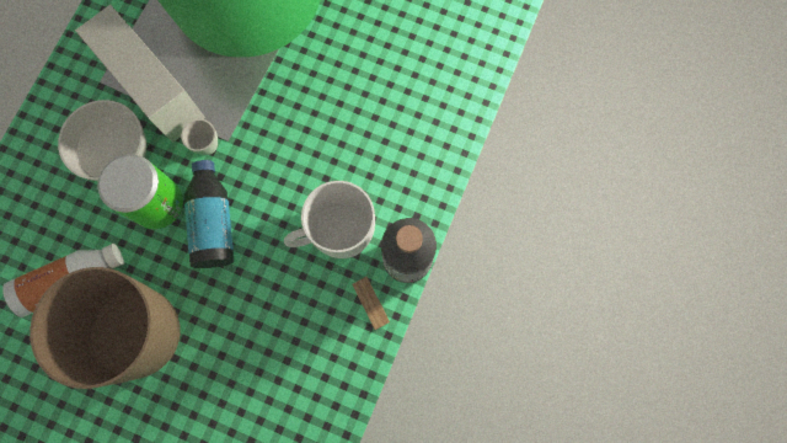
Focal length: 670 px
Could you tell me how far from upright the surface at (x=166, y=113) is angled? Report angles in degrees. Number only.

1

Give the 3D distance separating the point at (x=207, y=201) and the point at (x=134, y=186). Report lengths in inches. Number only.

3.6

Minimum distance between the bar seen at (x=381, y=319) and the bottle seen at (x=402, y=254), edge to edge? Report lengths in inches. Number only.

1.1

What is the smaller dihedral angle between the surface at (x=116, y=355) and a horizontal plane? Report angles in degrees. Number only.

0

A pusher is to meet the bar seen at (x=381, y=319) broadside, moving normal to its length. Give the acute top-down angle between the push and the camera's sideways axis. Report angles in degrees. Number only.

26

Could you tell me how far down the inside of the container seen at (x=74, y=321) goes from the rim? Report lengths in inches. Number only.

5.2

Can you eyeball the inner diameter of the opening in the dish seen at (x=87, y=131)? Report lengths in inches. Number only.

4.2

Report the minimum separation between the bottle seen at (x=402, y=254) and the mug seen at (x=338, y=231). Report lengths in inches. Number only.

0.6

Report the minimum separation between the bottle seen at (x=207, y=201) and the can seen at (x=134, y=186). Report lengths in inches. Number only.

0.4

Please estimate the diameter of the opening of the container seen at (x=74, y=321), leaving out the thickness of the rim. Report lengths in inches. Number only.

5.1

